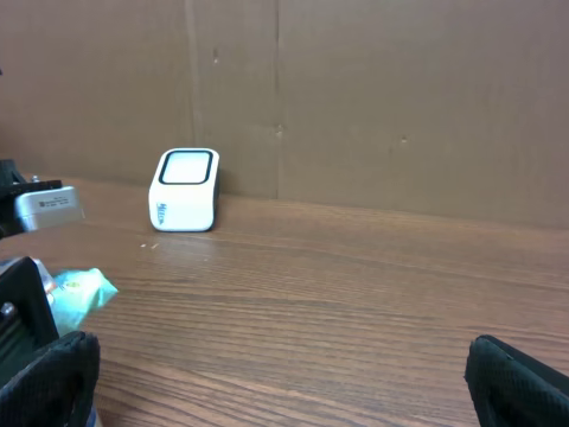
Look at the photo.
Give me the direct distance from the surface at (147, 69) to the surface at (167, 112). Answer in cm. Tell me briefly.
Approximately 7.3cm.

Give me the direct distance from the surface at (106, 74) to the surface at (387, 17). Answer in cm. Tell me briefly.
Approximately 46.4cm.

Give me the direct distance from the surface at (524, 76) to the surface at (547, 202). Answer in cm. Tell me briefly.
Approximately 18.4cm.

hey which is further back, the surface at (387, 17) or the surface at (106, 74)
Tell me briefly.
The surface at (106, 74) is deeper.

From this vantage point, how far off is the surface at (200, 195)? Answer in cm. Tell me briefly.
Maybe 52.7cm.

